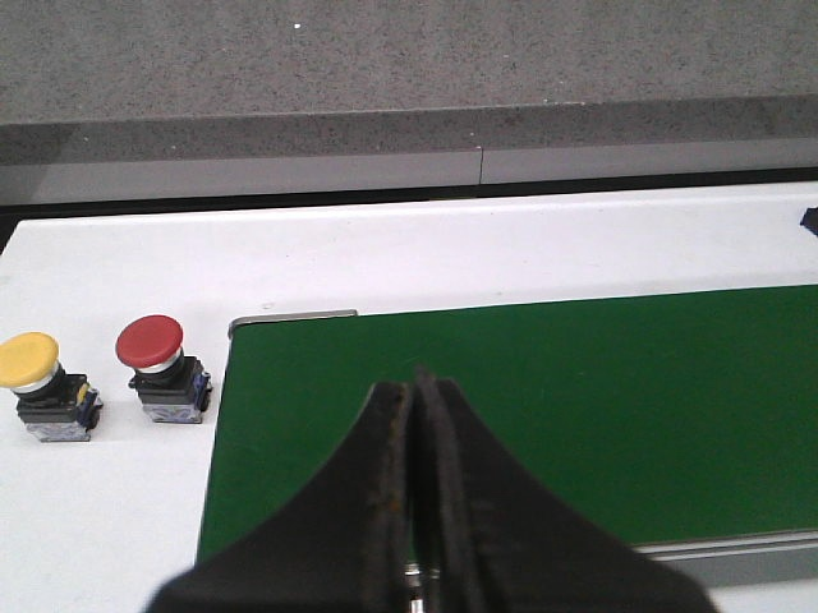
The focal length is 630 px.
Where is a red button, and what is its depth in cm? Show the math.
Location: (148, 341)
Opposite edges: (118, 340), (182, 340)
Size in the image = 182 - 118 = 64 px
Actual size ≈ 3.7 cm
Distance from the camera = focal length · actual size / size in the image = 630 · 3.7 / 64 = 36.4 cm
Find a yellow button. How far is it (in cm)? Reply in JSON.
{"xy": [27, 354], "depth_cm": 36.6}
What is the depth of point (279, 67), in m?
0.545
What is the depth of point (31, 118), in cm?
49.8
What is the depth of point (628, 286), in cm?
49.3
